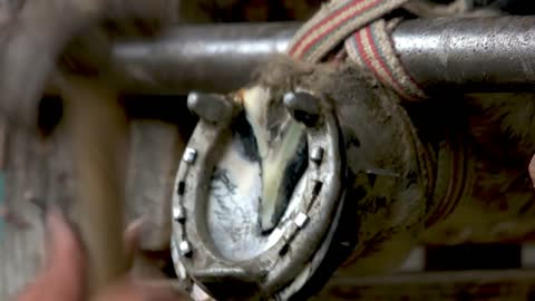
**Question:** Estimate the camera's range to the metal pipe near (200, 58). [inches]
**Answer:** ~67.4 inches

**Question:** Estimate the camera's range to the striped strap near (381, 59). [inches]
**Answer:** ~61.6 inches

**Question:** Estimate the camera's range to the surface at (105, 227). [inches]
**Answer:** ~52.3 inches

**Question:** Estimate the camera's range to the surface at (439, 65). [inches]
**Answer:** ~60.2 inches

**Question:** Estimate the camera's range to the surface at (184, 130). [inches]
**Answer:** ~77.6 inches

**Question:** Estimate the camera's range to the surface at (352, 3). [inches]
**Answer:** ~62.3 inches

